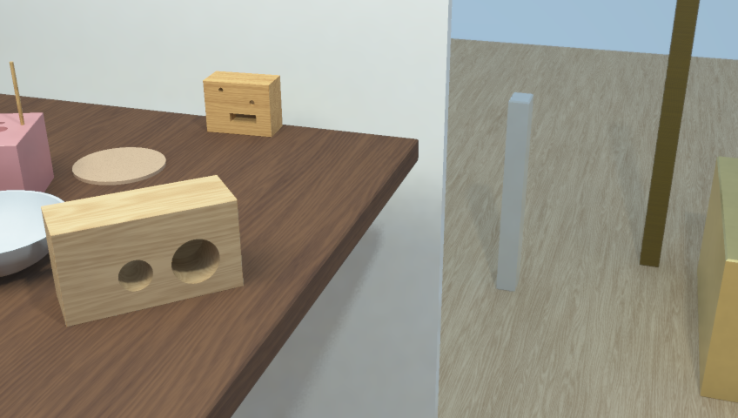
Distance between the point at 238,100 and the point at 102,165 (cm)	18.1
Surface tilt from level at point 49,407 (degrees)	0
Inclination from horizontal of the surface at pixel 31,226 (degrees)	41
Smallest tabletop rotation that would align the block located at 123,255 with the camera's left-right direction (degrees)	26
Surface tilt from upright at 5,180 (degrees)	0
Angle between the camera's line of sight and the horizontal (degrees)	25
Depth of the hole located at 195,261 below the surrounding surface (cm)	4.9
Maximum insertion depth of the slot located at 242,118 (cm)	2.0
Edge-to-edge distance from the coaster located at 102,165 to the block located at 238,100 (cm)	8.7
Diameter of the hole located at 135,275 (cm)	2.8
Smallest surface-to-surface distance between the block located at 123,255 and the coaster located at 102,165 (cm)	20.9
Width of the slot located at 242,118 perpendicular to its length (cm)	1.2
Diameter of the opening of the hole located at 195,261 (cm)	4.1
